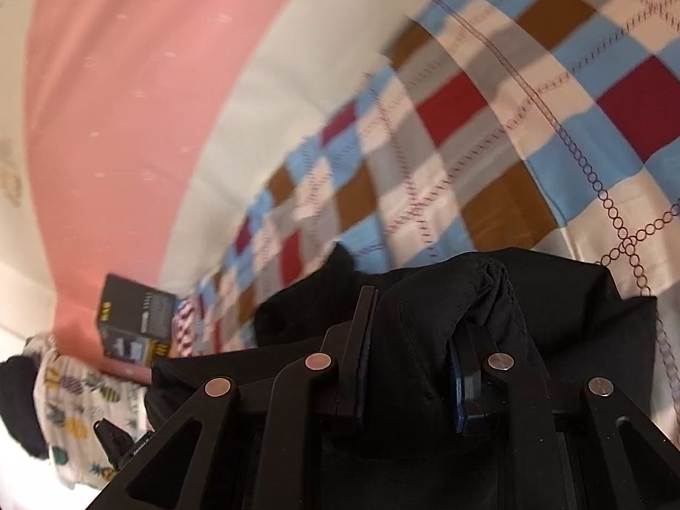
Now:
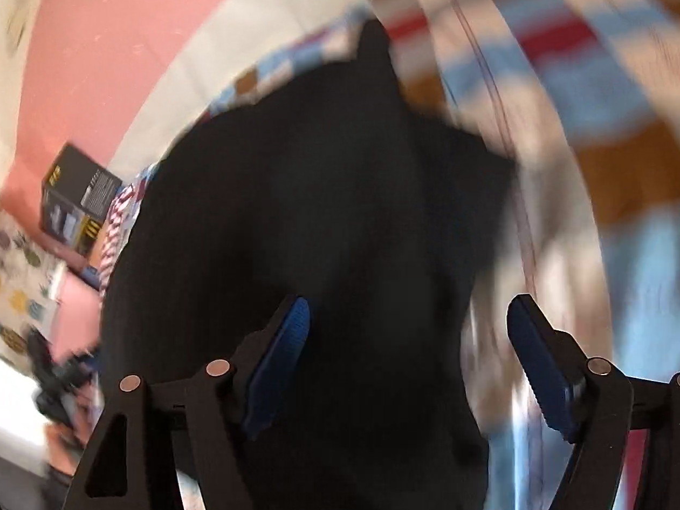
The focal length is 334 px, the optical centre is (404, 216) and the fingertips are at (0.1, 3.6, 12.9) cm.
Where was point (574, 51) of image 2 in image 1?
[660, 107]
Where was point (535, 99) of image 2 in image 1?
[644, 189]
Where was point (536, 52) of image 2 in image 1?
[619, 114]
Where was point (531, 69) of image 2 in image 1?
[625, 142]
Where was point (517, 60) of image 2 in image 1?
[605, 129]
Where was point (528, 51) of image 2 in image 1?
[611, 114]
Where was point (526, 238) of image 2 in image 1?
[676, 383]
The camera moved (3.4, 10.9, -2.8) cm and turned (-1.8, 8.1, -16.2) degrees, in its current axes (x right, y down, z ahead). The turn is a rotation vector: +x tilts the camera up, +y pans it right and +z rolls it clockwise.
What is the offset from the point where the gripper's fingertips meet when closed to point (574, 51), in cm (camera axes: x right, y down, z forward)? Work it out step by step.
In image 1: (660, 107)
Lens distortion: too large to triangulate
Depth ~ 21.0 cm
Right of the camera ~ 13.1 cm
Down from the camera ~ -12.8 cm
Offset = (right, down, depth) - fingertips = (13.1, -12.8, 21.0) - (0.1, 3.6, 12.9) = (13.0, -16.4, 8.1) cm
Between the fingers? no
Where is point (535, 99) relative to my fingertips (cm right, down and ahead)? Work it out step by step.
In image 1: (644, 189)
Lens distortion: too large to triangulate
Depth ~ 21.1 cm
Right of the camera ~ 9.1 cm
Down from the camera ~ -8.2 cm
Offset = (right, down, depth) - fingertips = (9.1, -8.2, 21.1) - (0.1, 3.6, 12.9) = (9.0, -11.8, 8.2) cm
Between the fingers? no
